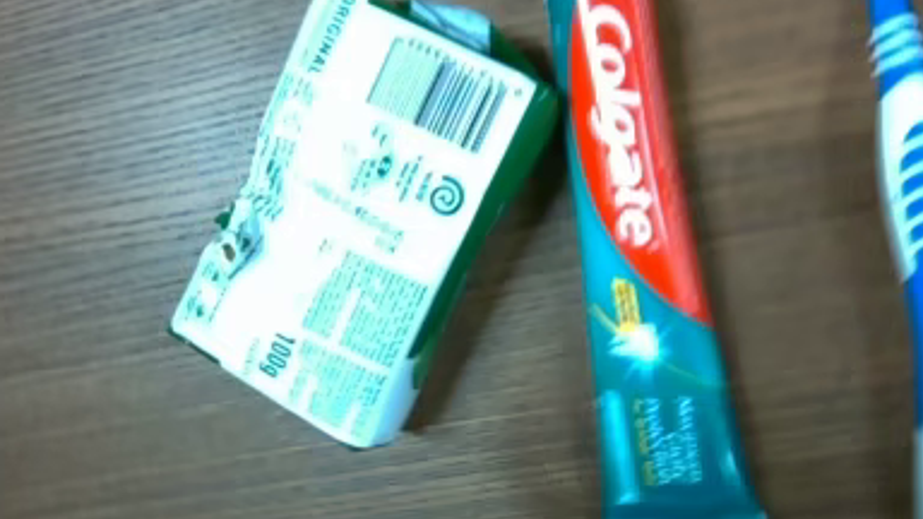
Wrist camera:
Camera-to-green packet located at x=409, y=116 range (millimetres)? Answer in JSON.
Answer:
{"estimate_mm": 156}
Check whether the green packet located at x=409, y=116 measures more than 100 millimetres from side to side. Answer in JSON.
Answer:
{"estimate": false}
Estimate the physical length of the green packet located at x=409, y=116 from the picture. I need it in millimetres. Answer in JSON.
Answer:
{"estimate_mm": 92}
